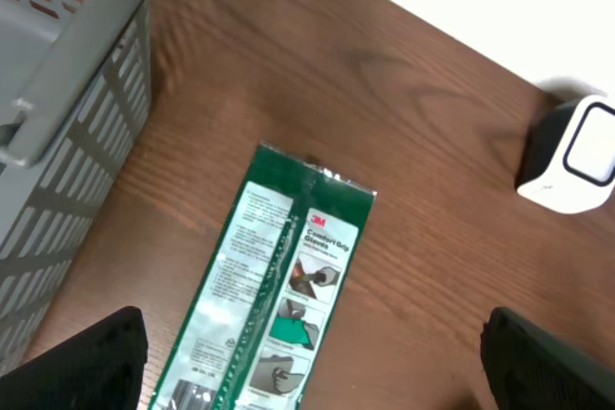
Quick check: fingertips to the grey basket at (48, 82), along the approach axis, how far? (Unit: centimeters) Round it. Looks like 7 cm.
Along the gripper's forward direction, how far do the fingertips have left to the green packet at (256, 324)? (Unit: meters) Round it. About 0.22 m, forward only.
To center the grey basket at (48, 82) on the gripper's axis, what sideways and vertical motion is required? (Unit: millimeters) To line the gripper up with the grey basket at (48, 82) in its own frame, it should move 90 mm to the left and 43 mm up.
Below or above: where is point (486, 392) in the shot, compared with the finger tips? In the shot, point (486, 392) is below the finger tips.
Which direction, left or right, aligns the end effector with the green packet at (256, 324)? Left for the green packet at (256, 324).
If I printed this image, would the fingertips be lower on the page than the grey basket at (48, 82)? Yes.
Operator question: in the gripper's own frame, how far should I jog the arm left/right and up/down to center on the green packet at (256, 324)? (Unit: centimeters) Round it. It's 6 cm to the left and 22 cm down.
